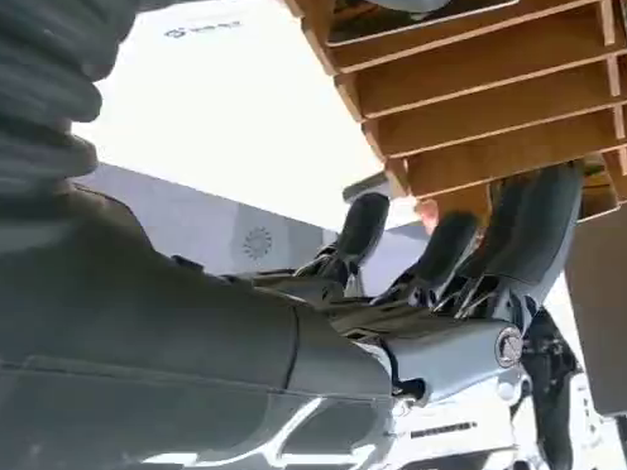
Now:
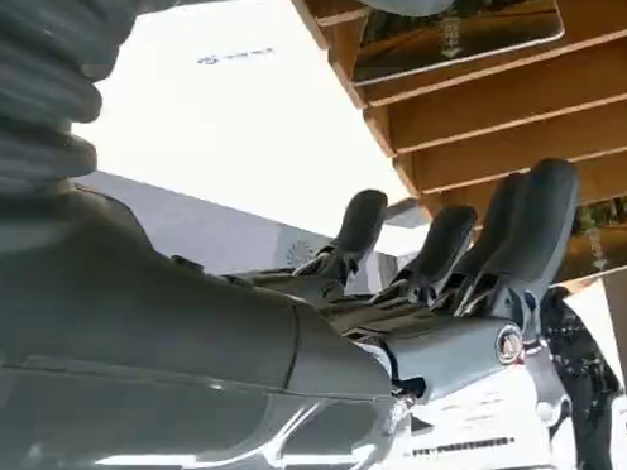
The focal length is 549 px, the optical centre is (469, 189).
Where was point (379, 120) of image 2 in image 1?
[349, 86]
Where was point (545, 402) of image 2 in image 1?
[506, 382]
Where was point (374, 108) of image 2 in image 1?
[345, 74]
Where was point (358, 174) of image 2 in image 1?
[320, 153]
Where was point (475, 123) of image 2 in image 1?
[439, 89]
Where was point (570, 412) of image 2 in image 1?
[530, 391]
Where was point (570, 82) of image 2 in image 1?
[526, 51]
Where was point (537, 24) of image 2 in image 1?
out of view
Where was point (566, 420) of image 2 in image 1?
[527, 398]
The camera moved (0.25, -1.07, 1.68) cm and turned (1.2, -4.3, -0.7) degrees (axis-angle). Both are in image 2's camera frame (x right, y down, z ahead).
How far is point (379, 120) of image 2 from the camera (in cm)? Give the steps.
Match in image 1: (349, 86)
Lens distortion: small
With the camera's turn undone = (349, 86) rotated by (-1.2, 4.3, 0.7) degrees = (393, 98)
Shift in y = 98 − 120 = -22 px
Pixels from centre = 98 − 189 = -91 px
Depth = (focal length × move down − pixels from centre × move ahead) / shift = (549 × (-1.07) − (-91) × 1.68) / (-22) = (-587.43 − (-152.88)) / (-22) = -434.55 / (-22) = 19.8 cm
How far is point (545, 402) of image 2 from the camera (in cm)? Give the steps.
Match in image 1: (506, 382)
Lens distortion: small
With the camera's turn undone = (506, 382) rotated by (-1.2, 4.3, 0.7) degrees = (546, 397)
Shift in y = 397 − 402 = -5 px, too small to triangulate
Depth ≈ 189.9 cm
